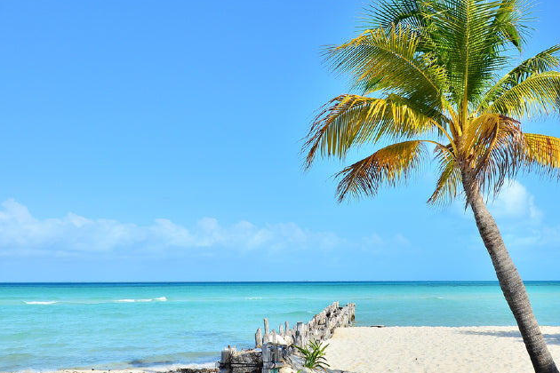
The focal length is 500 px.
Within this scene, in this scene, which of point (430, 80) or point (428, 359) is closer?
point (430, 80)

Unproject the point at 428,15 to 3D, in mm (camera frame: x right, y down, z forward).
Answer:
(2179, -2489, 7252)

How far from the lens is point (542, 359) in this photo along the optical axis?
6530 millimetres

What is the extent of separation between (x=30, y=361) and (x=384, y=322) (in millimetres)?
16422

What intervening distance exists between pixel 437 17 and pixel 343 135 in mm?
2201

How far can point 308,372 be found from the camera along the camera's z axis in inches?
375

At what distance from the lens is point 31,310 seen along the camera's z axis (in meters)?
37.3

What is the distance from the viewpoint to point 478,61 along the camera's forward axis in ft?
23.7

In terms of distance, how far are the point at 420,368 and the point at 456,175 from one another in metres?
4.66

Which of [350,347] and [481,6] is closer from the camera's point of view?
[481,6]

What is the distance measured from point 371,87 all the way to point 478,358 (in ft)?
25.8

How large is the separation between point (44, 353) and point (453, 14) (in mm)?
16144

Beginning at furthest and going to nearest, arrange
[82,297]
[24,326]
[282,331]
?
[82,297] → [24,326] → [282,331]

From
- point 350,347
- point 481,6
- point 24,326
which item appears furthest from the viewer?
point 24,326

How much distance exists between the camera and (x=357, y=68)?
7550 millimetres

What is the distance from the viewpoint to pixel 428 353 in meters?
13.0

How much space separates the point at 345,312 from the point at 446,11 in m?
18.0

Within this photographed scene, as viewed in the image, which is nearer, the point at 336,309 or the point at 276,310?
the point at 336,309

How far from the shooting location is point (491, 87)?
7654 millimetres

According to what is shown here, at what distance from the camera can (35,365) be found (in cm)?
1473

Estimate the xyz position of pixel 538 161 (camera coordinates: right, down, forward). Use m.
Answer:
(4.12, -0.41, 7.63)

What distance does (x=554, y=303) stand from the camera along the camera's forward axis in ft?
130

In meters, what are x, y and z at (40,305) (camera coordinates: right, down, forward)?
(-20.32, 10.21, 44.16)
